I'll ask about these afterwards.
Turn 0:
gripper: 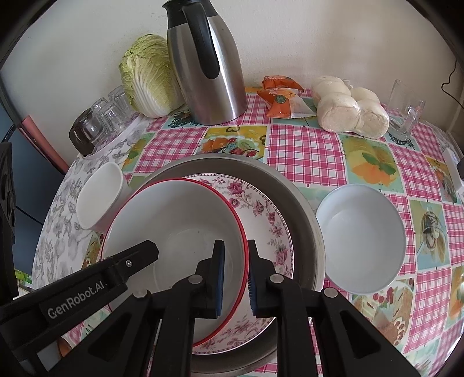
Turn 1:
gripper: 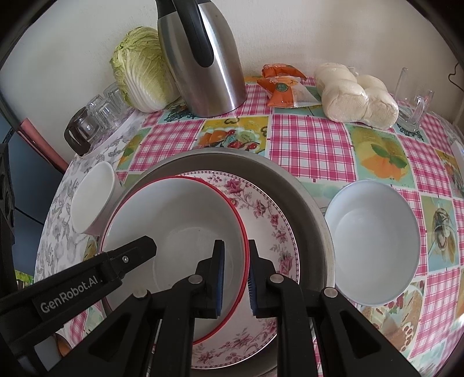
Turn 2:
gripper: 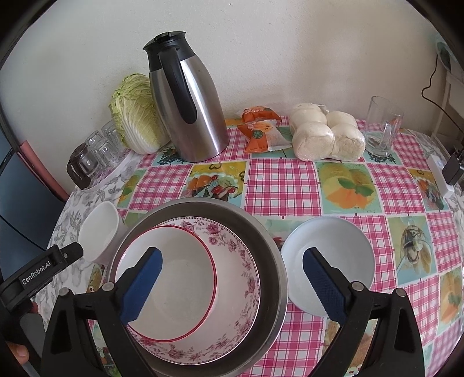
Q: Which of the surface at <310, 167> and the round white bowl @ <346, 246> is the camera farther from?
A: That's the surface at <310, 167>.
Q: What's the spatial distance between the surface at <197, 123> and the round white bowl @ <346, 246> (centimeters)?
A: I'd say 31.3 cm.
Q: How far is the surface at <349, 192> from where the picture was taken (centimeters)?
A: Roughly 25.0 cm.
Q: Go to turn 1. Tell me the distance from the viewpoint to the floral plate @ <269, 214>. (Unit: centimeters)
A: 14.2 cm from the camera.
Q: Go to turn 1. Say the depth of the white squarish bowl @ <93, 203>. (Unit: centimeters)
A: Its depth is about 24.3 cm.
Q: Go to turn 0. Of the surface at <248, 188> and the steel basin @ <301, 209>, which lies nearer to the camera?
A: The steel basin @ <301, 209> is nearer the lens.
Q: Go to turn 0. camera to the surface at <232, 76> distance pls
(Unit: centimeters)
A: Its depth is about 26.1 cm.
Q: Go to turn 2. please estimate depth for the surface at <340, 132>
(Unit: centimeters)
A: The surface at <340, 132> sits about 24.8 cm away.
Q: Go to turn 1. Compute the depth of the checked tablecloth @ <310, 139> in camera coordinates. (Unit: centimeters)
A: Looks like 22.8 cm.
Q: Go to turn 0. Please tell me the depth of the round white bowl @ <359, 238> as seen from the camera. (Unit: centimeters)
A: The round white bowl @ <359, 238> sits about 15.5 cm away.
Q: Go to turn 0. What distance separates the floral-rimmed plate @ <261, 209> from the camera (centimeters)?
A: Close to 16.9 cm.
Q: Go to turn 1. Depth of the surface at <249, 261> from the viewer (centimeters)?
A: Approximately 8.6 cm.
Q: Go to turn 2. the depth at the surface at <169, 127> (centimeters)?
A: That's 31.6 cm.
